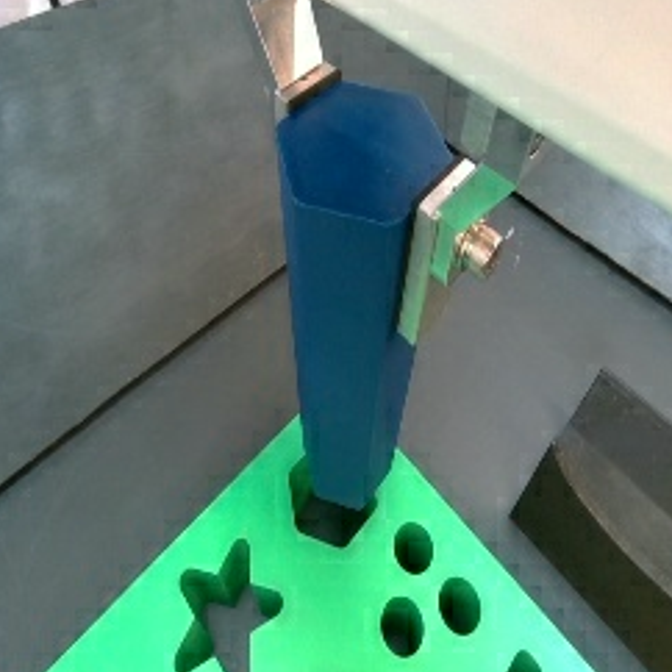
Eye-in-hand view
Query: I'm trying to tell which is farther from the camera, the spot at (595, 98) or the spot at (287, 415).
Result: As for the spot at (595, 98) and the spot at (287, 415), the farther away is the spot at (287, 415).
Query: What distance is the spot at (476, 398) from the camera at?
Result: Looking through the camera, the spot at (476, 398) is about 34.8 centimeters away.
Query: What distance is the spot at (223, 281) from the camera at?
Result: Along the camera's viewing axis, the spot at (223, 281) is 38.4 centimeters out.
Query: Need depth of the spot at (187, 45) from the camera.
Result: As far as I can tell, the spot at (187, 45) is 36.4 centimeters from the camera.
